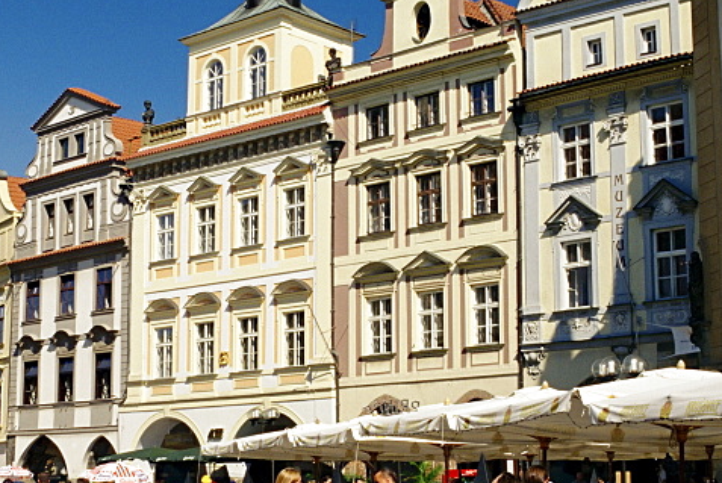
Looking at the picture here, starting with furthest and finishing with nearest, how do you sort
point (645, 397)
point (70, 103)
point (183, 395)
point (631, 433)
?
point (70, 103), point (183, 395), point (631, 433), point (645, 397)

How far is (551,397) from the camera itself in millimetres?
17594

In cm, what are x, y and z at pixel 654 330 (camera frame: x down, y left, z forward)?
(203, -659, 3312)

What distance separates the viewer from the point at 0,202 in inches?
2291

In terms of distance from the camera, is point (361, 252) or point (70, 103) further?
point (70, 103)

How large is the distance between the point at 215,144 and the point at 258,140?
183cm

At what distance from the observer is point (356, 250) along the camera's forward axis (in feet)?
133

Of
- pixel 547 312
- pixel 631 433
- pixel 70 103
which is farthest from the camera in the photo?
pixel 70 103

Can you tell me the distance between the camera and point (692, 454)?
2193cm

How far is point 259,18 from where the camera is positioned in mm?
44778

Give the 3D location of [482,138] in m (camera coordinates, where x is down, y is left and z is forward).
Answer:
(-2.67, -3.12, 37.83)

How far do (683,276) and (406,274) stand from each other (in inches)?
333

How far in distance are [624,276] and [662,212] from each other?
5.63 feet

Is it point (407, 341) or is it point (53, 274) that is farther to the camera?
point (53, 274)

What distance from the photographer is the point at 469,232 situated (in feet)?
124

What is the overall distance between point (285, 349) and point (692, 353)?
14.5 metres

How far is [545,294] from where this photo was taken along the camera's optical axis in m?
35.8

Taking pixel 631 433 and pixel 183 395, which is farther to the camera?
pixel 183 395

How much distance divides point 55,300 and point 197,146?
33.1 ft

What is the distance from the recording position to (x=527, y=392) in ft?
63.2

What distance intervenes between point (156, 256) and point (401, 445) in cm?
2304

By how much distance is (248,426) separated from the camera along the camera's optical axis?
141 ft

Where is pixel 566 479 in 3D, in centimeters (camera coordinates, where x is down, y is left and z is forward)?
(579, -498, 3539)
